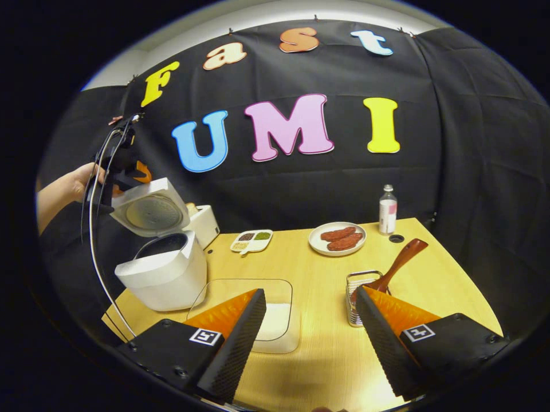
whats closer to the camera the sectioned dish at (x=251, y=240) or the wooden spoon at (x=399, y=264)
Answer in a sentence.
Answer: Out of the sectioned dish at (x=251, y=240) and the wooden spoon at (x=399, y=264), closest to the camera is the wooden spoon.
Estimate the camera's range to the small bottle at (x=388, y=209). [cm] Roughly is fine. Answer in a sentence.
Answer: The depth of the small bottle at (x=388, y=209) is 51 cm.
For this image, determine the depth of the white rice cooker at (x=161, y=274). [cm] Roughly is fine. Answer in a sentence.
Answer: Along the camera's viewing axis, the white rice cooker at (x=161, y=274) is 33 cm out.
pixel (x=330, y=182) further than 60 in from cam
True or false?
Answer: false
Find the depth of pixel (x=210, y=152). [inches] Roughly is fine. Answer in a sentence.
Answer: The camera is separated from pixel (x=210, y=152) by 31 in.
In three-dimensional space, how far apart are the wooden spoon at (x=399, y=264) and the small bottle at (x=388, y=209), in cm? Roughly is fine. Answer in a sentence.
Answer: The straight-line distance between the wooden spoon at (x=399, y=264) and the small bottle at (x=388, y=209) is 35 cm.
